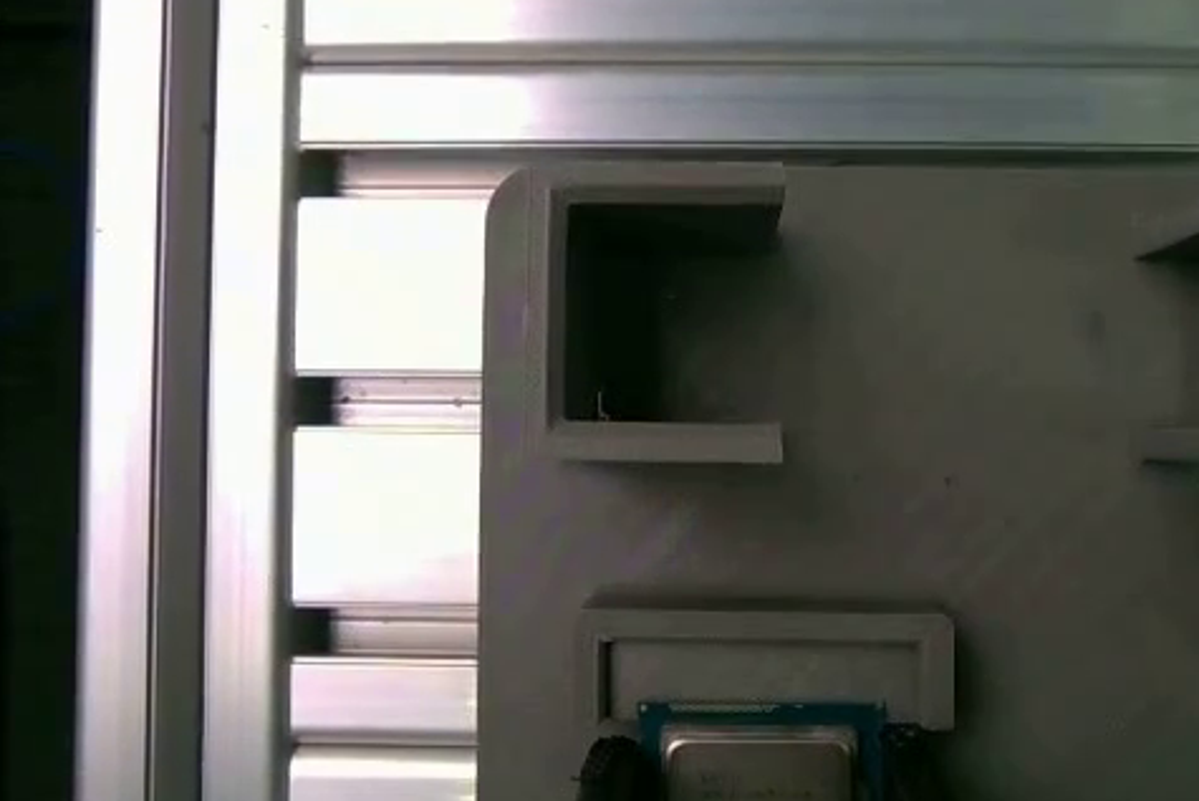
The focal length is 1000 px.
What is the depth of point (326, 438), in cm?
17.3
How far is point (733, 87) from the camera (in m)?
0.174
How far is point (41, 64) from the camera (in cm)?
105.8
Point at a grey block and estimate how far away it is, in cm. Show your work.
Pixel: (728, 655)
Edge pixels: (581, 663), (952, 669)
Span in pixels = √((952 − 581)² + (669 − 663)²) = 371 px
True span ≈ 5.7 cm
Depth = focal length × true span / span in pixels = 1000 × 5.7 / 371 = 15.4 cm
